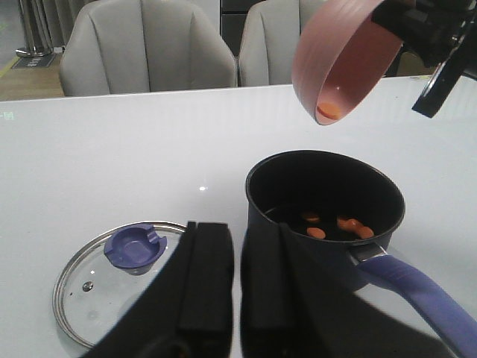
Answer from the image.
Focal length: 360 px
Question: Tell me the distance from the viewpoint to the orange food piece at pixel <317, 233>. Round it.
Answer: Roughly 18 inches.

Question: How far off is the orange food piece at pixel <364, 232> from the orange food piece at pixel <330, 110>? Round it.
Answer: Roughly 7 inches.

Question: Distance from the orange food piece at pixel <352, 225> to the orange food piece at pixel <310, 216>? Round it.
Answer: Roughly 2 inches.

